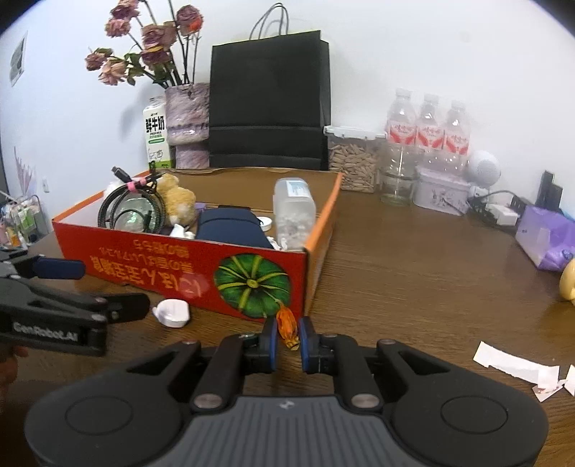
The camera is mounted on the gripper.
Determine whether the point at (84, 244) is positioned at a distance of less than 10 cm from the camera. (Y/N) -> N
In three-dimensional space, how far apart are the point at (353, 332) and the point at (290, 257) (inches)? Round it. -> approximately 3 in
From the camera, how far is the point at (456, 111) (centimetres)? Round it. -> approximately 42 cm
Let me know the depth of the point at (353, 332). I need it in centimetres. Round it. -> approximately 20 cm
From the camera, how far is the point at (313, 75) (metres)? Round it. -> approximately 0.41 m
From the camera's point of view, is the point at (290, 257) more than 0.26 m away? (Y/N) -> N
